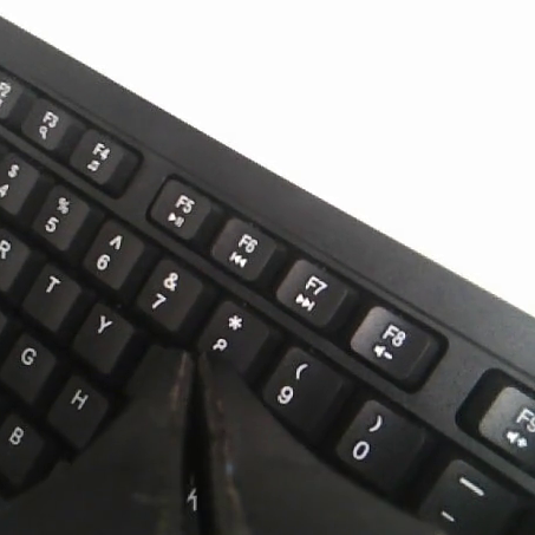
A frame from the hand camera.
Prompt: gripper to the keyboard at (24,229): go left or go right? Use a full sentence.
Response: Horizontally, the keyboard is offset from the gripper to the left.

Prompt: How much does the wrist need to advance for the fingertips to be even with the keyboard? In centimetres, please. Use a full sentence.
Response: The remaining forward travel before the fingers are even with the keyboard is 5.7 cm.

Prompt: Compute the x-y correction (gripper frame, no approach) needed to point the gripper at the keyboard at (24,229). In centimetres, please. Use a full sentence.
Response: To center the keyboard at (24,229) on the tool axis, the gripper moves 4.7 cm left and 2.4 cm up.

